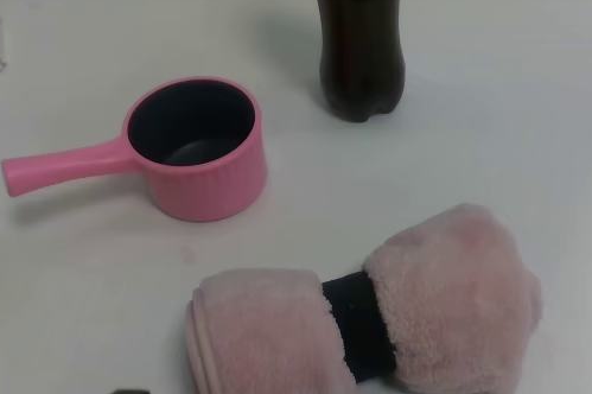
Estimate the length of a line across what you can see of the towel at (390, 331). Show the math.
Physical span ~ 18.5 cm
Edge pixels: (196, 386), (540, 289)
Span in the image = sqrt((540 - 196)**2 + (386 - 289)**2) = 357 px
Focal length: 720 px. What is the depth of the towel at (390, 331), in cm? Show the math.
Depth = focal length * physical span / span in the image = 720 * 18.5 / 357 = 37.3 cm
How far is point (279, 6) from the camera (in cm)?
64.7
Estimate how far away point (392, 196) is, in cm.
50.7
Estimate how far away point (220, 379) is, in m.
0.344
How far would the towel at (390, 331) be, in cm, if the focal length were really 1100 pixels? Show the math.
Depth = focal length * physical span / span in the image = 1100 * 18.5 / 357 = 57.0 cm
